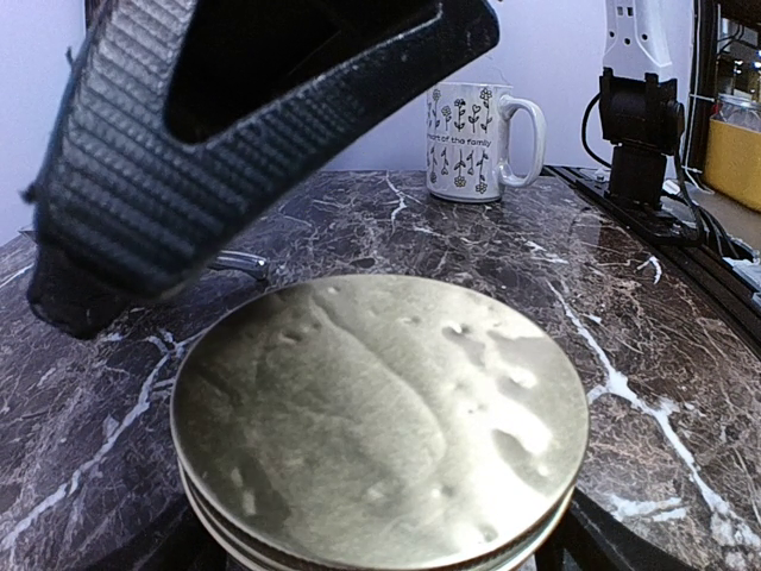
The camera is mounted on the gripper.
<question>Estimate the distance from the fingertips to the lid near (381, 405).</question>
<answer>43 millimetres.</answer>
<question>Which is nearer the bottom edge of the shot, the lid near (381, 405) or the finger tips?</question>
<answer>The finger tips.</answer>
